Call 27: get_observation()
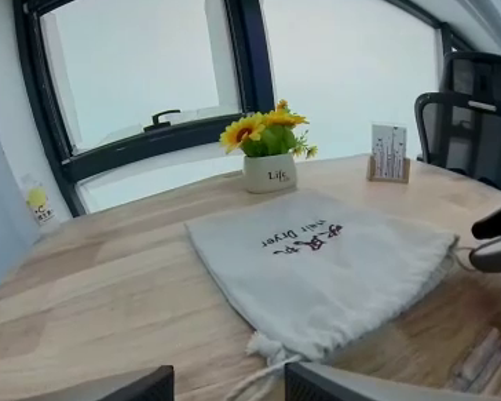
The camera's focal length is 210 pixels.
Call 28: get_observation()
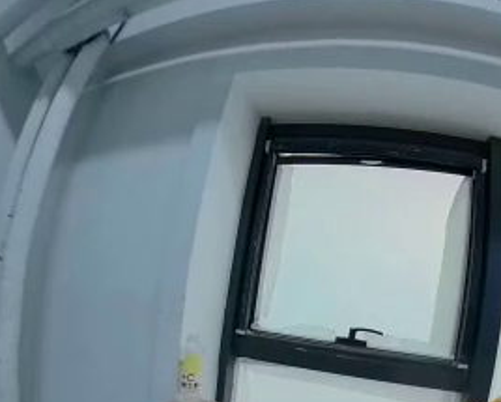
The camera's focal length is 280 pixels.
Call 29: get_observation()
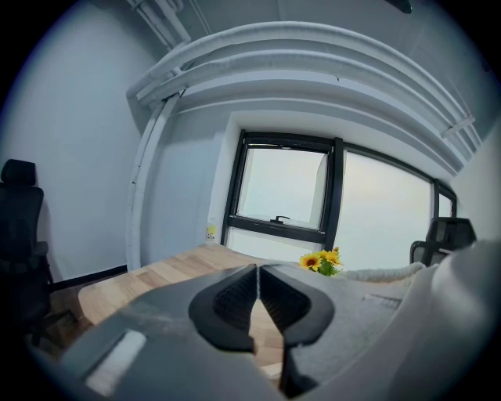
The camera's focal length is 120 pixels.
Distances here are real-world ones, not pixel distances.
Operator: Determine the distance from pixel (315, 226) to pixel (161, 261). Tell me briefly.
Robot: It's about 110.4 cm.
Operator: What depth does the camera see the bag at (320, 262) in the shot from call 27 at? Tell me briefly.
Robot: About 21.0 cm.
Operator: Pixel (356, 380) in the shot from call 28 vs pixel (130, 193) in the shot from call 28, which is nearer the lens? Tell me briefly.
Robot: It's pixel (356, 380) in the shot from call 28.
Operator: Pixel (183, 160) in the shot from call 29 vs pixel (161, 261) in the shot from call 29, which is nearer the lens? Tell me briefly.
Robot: Pixel (161, 261) in the shot from call 29 is closer.
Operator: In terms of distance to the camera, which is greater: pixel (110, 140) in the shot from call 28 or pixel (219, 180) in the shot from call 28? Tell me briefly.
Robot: Pixel (110, 140) in the shot from call 28 lies farther out.
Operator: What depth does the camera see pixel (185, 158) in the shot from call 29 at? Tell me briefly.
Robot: Estimated at 90.6 cm.
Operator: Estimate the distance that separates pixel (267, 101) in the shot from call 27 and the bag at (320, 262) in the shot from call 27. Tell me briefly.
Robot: It's about 85.9 cm.
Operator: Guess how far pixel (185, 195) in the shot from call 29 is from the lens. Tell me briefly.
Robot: Maybe 87.5 cm.
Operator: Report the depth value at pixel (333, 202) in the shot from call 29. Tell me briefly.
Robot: Roughly 83.9 cm from the viewpoint.
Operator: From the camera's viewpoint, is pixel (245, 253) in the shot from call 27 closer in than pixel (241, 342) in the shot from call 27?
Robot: No
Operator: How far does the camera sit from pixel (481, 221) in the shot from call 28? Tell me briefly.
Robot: Approximately 80.0 cm.
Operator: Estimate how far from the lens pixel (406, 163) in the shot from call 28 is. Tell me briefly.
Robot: Around 99.4 cm.
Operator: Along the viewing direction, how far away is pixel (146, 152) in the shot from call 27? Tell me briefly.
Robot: I'd say 84.1 cm.
